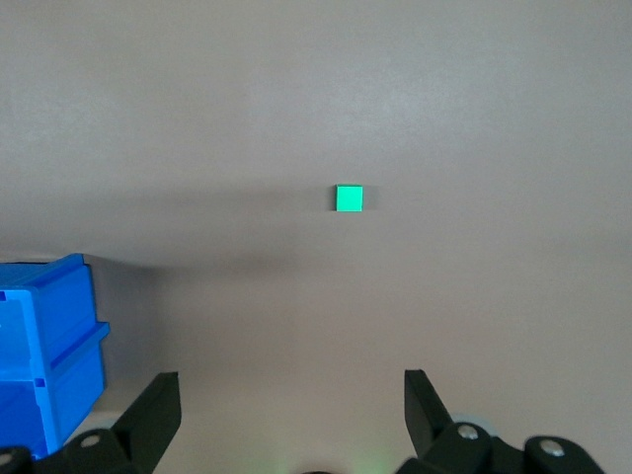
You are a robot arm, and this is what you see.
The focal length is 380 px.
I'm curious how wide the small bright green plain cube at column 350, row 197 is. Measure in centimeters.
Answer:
The small bright green plain cube at column 350, row 197: about 3.7 cm.
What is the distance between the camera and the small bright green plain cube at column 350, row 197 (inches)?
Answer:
Somewhere near 21.0 in.
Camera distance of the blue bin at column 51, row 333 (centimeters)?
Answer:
49.5 cm from the camera.
